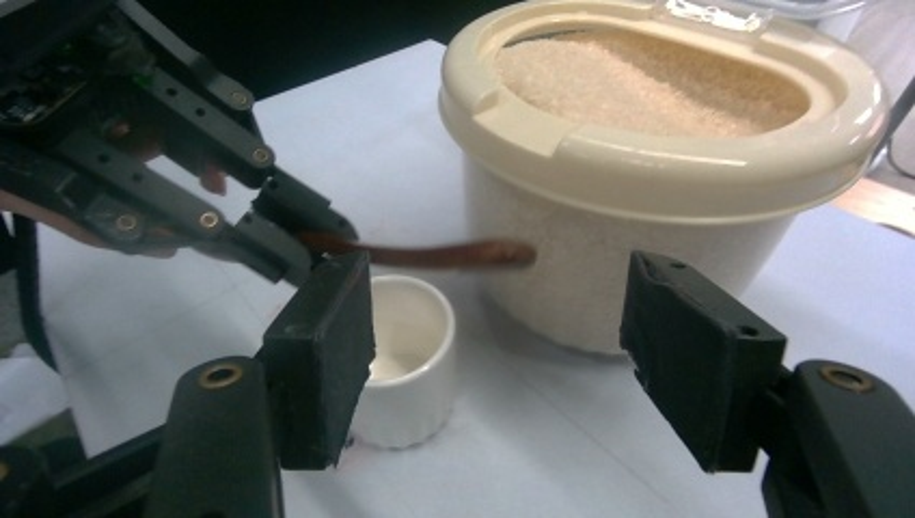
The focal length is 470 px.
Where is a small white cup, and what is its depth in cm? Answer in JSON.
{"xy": [408, 393], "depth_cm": 20.1}
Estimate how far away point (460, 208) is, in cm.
38.4
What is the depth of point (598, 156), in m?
0.165
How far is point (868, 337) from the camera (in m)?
0.283
